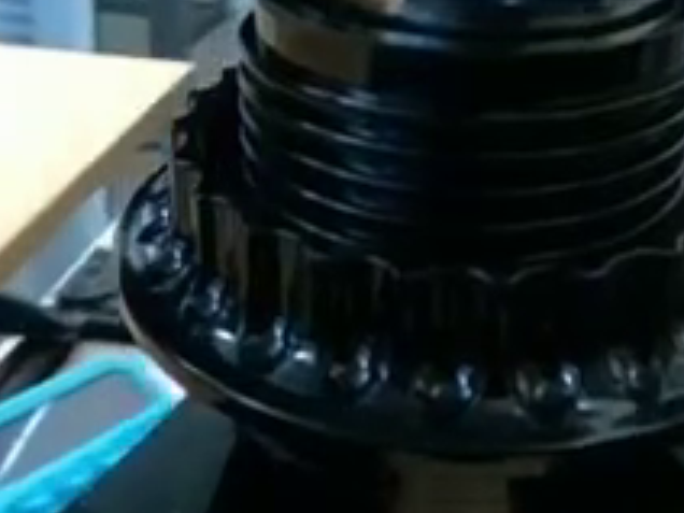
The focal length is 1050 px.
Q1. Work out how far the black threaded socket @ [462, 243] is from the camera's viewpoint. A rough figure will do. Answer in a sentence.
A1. The depth is 73 mm.

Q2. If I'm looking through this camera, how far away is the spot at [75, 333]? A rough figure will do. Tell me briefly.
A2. Approximately 562 mm.

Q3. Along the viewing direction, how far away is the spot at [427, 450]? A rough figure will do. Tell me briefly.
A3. Maybe 70 mm.

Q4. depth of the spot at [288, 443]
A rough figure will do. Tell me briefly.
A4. Somewhere near 76 mm.

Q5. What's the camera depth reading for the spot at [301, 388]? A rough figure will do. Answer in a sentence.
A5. It's 73 mm away.

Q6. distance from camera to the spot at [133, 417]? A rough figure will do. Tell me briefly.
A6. Looks like 494 mm.

